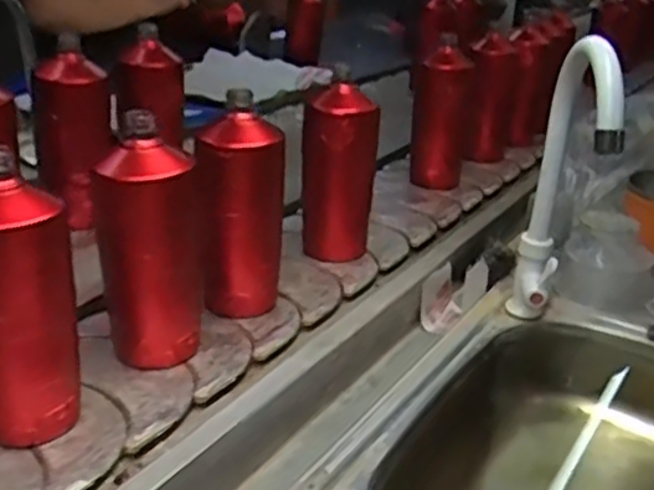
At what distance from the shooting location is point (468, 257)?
940mm

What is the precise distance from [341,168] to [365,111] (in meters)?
0.066

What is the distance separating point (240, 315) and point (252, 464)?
177 mm

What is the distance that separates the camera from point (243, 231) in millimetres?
741

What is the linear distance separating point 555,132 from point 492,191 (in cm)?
37.0

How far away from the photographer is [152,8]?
5.411 ft

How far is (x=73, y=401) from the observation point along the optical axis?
0.613m

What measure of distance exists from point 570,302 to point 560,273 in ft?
0.140

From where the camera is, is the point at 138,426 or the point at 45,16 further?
the point at 45,16

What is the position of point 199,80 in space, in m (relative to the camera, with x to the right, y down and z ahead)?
(-0.268, -0.347, 1.688)

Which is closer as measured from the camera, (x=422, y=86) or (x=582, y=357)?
(x=582, y=357)

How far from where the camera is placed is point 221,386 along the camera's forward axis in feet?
2.187

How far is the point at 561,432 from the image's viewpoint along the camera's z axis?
2.601 feet

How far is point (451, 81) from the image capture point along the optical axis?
3.549ft

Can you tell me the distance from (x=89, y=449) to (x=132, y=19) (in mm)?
1235

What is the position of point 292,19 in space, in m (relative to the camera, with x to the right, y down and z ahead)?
(-0.074, -0.486, 1.714)

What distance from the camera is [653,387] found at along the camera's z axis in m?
0.817

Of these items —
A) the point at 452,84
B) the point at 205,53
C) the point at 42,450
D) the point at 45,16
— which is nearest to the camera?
the point at 42,450

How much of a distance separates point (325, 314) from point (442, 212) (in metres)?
0.311

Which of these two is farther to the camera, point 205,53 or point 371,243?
point 205,53

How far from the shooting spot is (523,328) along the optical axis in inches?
33.49

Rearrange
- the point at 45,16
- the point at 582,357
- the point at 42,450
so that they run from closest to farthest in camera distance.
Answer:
the point at 42,450
the point at 582,357
the point at 45,16

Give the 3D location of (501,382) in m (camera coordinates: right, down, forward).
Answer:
(0.197, 0.155, 0.883)
